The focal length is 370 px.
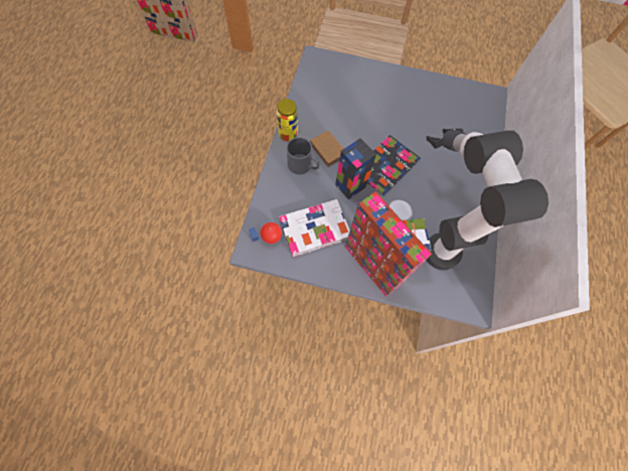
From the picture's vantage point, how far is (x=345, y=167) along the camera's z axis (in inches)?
43.04

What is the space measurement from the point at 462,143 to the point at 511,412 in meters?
1.399

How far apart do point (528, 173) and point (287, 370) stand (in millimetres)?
1274

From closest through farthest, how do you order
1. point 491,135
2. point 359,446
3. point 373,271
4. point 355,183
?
point 491,135, point 373,271, point 355,183, point 359,446

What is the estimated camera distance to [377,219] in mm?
863

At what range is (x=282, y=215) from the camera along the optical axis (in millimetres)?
1159

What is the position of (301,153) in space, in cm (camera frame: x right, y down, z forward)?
(-4.3, -28.0, 126.7)

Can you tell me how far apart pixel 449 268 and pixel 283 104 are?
2.362 ft

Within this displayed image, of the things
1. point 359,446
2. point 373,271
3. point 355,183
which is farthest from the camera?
point 359,446

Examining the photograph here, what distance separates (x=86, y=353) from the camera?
5.656ft

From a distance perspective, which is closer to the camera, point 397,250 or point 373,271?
point 397,250

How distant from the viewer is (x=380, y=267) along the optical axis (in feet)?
3.263

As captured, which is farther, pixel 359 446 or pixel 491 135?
pixel 359 446

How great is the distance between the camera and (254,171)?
2.113 meters

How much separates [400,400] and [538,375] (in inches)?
26.62

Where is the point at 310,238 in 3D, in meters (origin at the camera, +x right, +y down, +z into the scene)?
(-0.011, 0.007, 1.135)

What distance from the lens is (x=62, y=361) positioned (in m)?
1.708

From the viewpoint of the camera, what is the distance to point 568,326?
1844 millimetres

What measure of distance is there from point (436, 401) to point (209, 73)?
2.260 m

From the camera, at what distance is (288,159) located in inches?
47.20

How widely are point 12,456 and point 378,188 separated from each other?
1.866 m

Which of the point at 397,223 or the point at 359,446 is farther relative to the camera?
the point at 359,446

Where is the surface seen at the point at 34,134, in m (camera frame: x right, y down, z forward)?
(-1.617, -0.587, 2.157)
